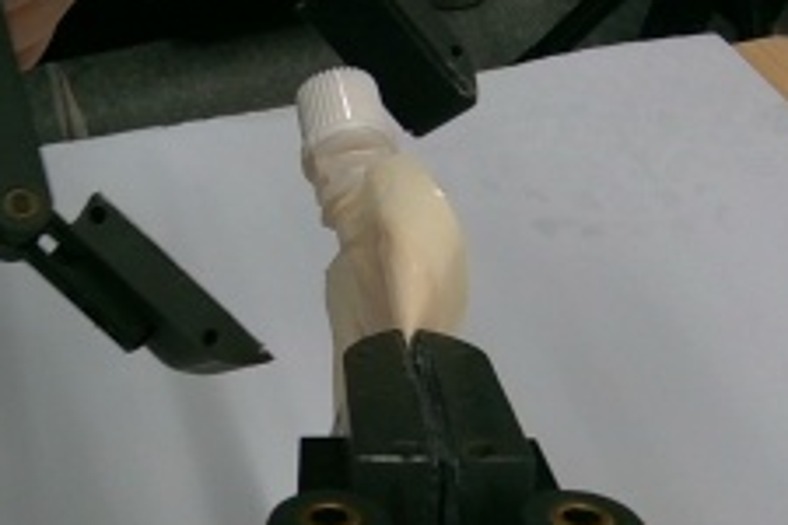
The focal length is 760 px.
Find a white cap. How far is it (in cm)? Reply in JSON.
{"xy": [341, 106], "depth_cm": 11.6}
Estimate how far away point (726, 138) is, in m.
0.412
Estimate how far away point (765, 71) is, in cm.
47.4
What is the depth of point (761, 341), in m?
0.333
